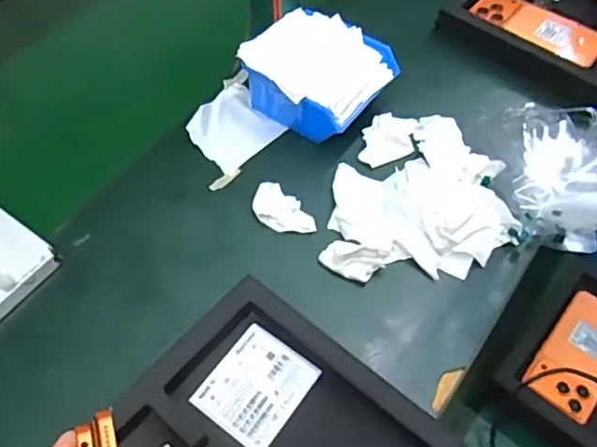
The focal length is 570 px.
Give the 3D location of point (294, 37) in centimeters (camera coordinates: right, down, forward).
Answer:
(-0.5, -20.3, 62.0)

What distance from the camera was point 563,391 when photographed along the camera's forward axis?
26.35 inches

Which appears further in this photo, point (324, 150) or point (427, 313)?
point (324, 150)

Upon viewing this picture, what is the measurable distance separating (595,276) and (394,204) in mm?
357

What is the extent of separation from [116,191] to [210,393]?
0.778 ft

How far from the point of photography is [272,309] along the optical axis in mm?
485

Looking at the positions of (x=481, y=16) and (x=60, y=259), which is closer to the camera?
(x=60, y=259)

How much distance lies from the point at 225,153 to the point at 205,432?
11.70 inches

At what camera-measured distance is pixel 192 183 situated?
0.590m

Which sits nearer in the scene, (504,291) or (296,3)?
(504,291)

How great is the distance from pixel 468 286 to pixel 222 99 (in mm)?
342

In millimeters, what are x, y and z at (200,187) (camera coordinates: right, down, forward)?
(-102, -37, 588)

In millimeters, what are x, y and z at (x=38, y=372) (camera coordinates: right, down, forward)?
(-220, 125, 476)

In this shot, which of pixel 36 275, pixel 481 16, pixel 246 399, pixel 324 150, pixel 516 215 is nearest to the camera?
pixel 246 399

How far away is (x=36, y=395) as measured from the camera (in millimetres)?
468

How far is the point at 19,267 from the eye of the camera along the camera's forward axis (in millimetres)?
512

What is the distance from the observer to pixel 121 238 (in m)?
0.545

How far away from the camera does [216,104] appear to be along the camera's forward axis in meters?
0.652

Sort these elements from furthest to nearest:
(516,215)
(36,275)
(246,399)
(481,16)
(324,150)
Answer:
(481,16)
(324,150)
(516,215)
(36,275)
(246,399)

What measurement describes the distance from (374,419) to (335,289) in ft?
0.414

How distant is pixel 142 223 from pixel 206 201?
6.7 cm

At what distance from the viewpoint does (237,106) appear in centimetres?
65.7

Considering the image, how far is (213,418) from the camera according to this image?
44.8 cm
